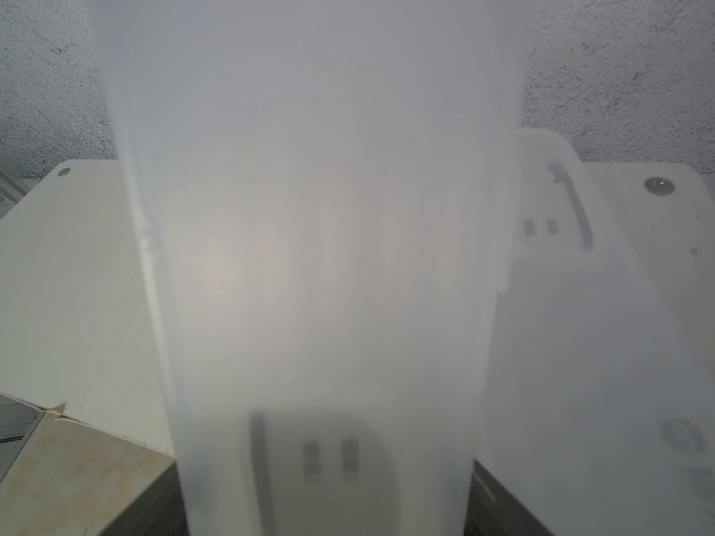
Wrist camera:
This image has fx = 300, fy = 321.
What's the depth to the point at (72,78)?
Estimated at 332 millimetres.
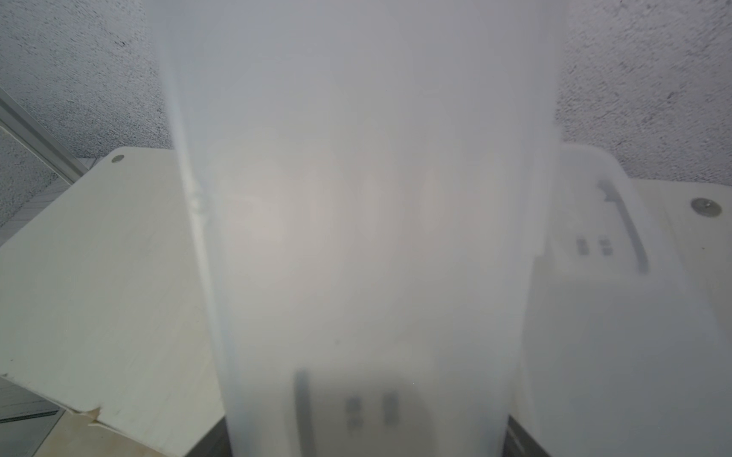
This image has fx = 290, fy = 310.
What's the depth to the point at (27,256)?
Estimated at 225 millimetres.
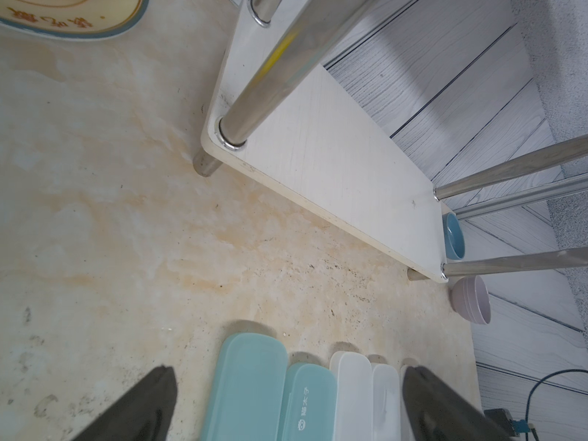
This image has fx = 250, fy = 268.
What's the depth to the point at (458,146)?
Estimated at 617 millimetres.
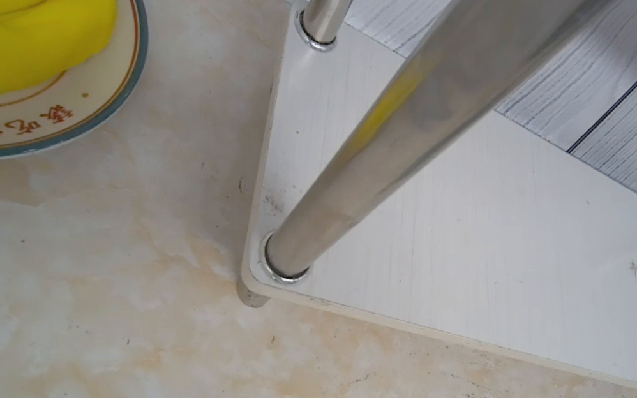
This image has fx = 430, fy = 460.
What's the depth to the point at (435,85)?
Estimated at 124 millimetres.
